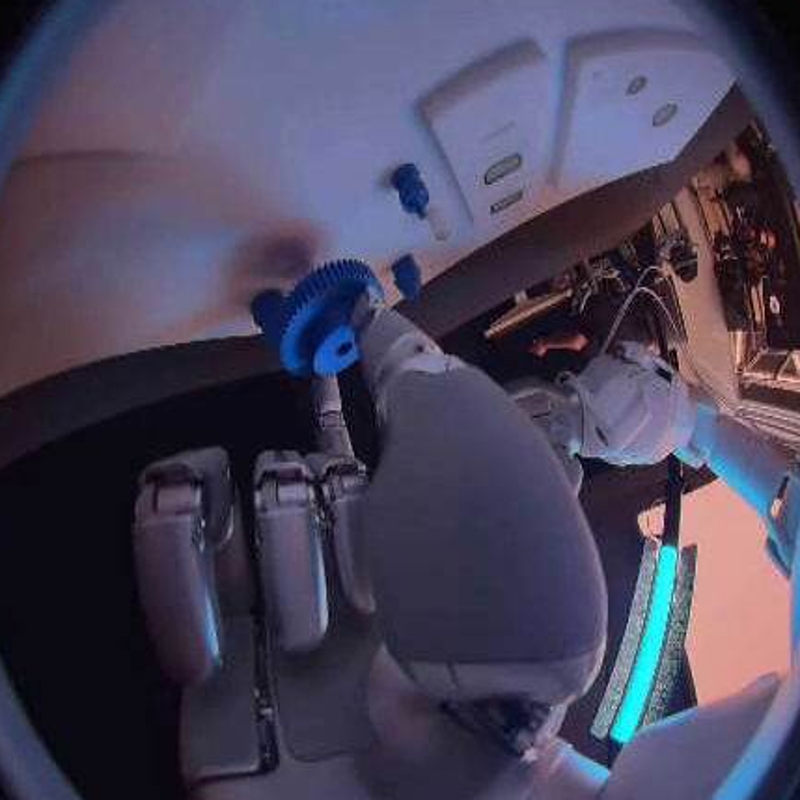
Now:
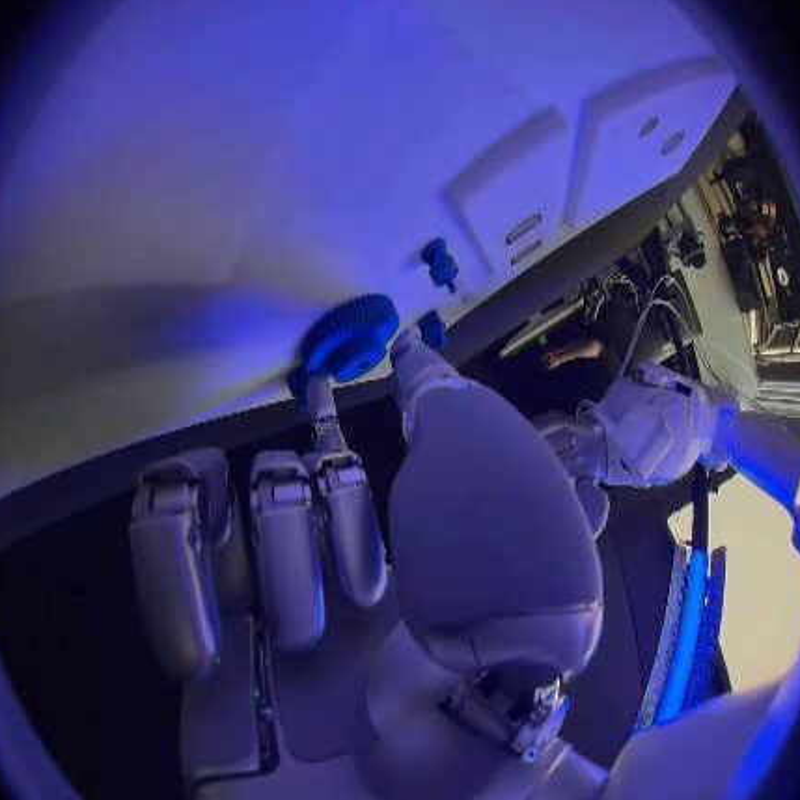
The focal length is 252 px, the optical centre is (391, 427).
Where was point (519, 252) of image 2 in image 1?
[500, 200]
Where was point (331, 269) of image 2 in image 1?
[291, 177]
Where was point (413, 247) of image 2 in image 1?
[381, 167]
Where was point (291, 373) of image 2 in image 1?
[255, 301]
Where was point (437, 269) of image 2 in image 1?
[406, 192]
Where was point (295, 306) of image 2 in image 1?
[254, 217]
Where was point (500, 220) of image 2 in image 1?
[478, 153]
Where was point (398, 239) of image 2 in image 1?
[364, 154]
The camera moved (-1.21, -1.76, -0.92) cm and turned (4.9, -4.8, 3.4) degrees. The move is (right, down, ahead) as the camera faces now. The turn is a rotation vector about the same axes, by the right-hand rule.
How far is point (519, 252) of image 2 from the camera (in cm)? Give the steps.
Same point in image 1: (500, 200)
Lens distortion: too large to triangulate
Depth by eye ≈ 15.2 cm
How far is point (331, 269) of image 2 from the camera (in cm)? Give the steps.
Same point in image 1: (291, 177)
Lens distortion: too large to triangulate
Depth by eye ≈ 9.5 cm
